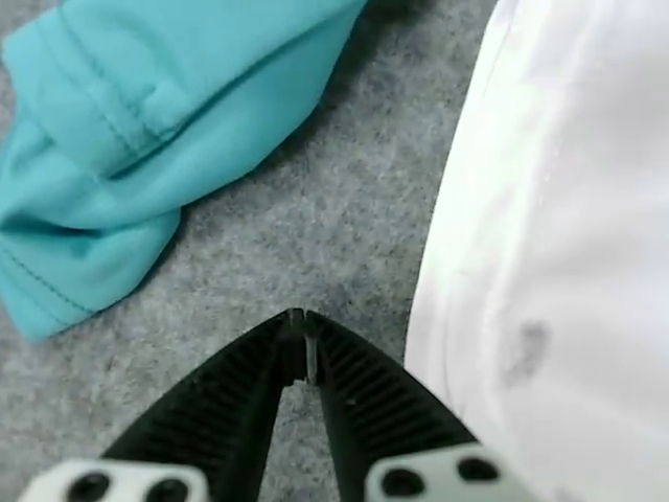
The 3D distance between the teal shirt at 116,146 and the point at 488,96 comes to 9 centimeters.
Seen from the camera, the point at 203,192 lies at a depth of 13 centimeters.
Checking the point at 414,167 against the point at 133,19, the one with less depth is the point at 133,19.
